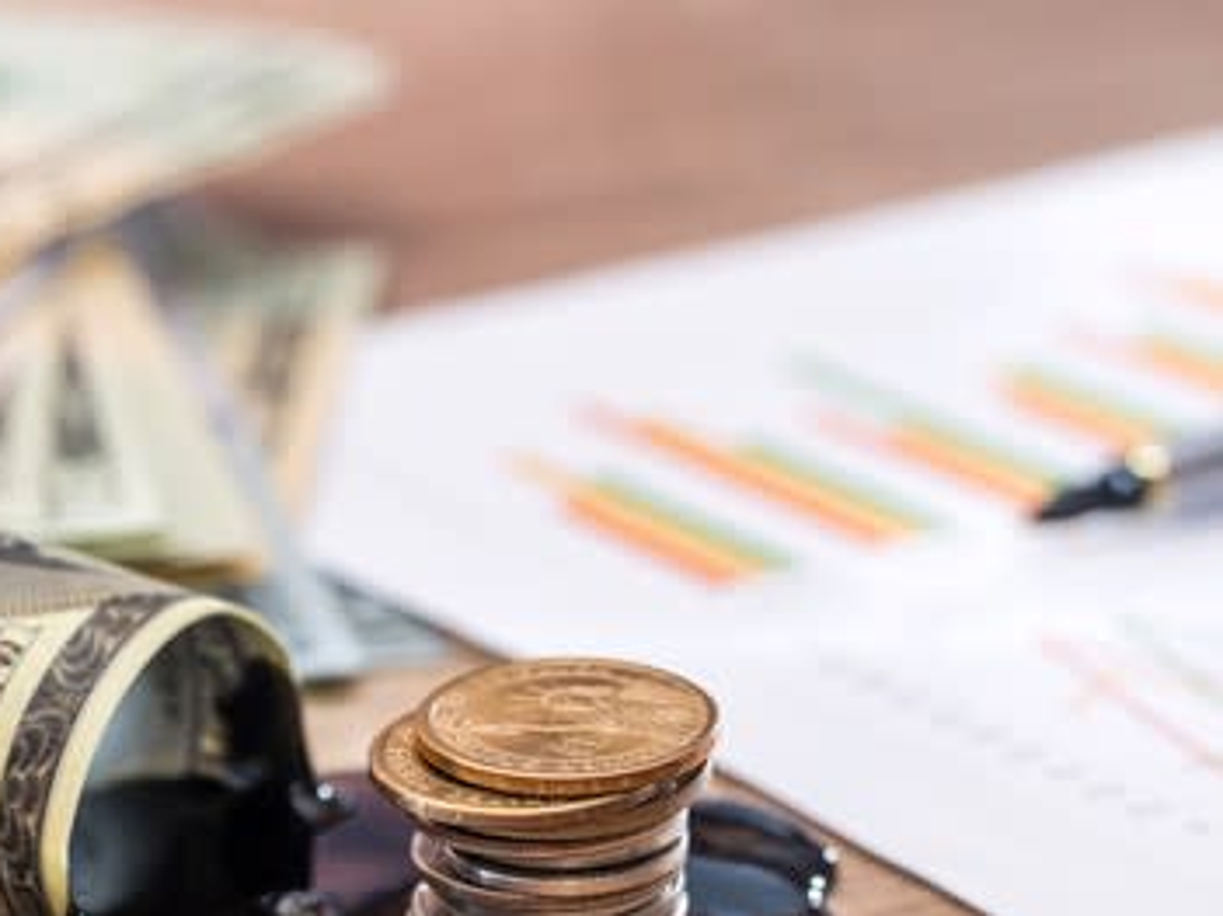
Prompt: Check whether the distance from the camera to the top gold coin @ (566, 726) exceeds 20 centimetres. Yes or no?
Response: yes

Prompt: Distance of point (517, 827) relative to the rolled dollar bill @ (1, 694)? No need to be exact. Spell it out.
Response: six centimetres

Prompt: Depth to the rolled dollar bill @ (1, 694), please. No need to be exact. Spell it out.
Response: forty-six centimetres

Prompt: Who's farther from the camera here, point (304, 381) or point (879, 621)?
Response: point (304, 381)

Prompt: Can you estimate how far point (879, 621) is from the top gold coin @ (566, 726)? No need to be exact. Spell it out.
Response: ten centimetres

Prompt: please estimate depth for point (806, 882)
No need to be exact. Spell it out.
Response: forty-seven centimetres

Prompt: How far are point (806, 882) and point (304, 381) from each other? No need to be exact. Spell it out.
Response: seventeen centimetres

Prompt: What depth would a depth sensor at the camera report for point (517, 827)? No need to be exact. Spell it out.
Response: forty-three centimetres

